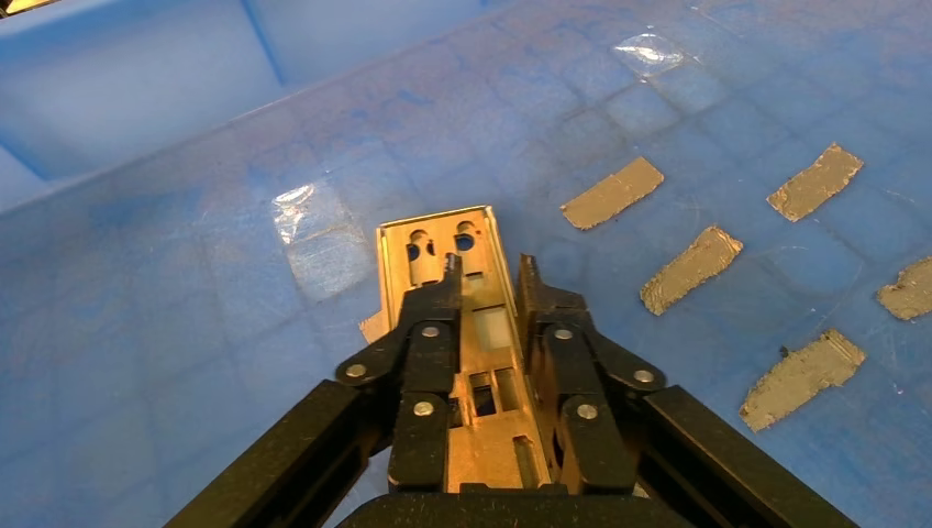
### How wide is the strip at <713, 250> from the gripper's point of view?
1.4 cm

### Say the depth of the strip at <713, 250>.
[A] 19.2 cm [B] 10.3 cm
A

